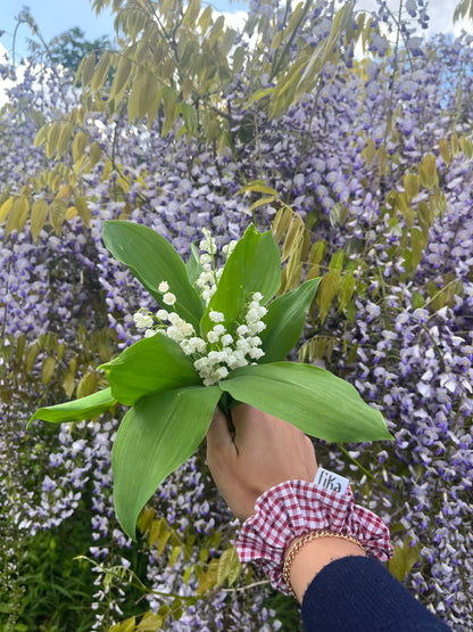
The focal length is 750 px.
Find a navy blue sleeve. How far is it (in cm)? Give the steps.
Position in the image: (363, 600)
Opposite edges: (307, 590), (449, 629)
Span in the image = √((449 - 307)² + (629 - 590)²) = 147 px
Actual span ≈ 10.5 cm
Depth = focal length × actual span / span in the image = 750 × 10.5 / 147 = 53.6 cm
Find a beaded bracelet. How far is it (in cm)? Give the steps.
Position in the image: (304, 543)
Opposite edges: (282, 571), (340, 533)
Span in the image = √((340 - 282)² + (571 - 533)²) = 69 px
Actual span ≈ 5.5 cm
Depth = focal length × actual span / span in the image = 750 × 5.5 / 69 = 59.8 cm
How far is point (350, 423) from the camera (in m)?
0.54
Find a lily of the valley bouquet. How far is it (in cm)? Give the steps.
Position in the image: (208, 358)
Opposite edges: (31, 419), (317, 282)
Span in the image = √((317 - 31)² + (419 - 282)²) = 317 px
Actual span ≈ 25.0 cm
Depth = focal length × actual span / span in the image = 750 × 25.0 / 317 = 59.1 cm
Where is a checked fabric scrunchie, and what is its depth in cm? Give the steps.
Position in the image: (305, 518)
Opposite edges: (239, 534), (374, 514)
Span in the image = √((374 - 239)² + (534 - 514)²) = 136 px
Actual span ≈ 11.0 cm
Depth = focal length × actual span / span in the image = 750 × 11.0 / 136 = 60.7 cm
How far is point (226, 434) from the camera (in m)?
0.62
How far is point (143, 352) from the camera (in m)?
0.55
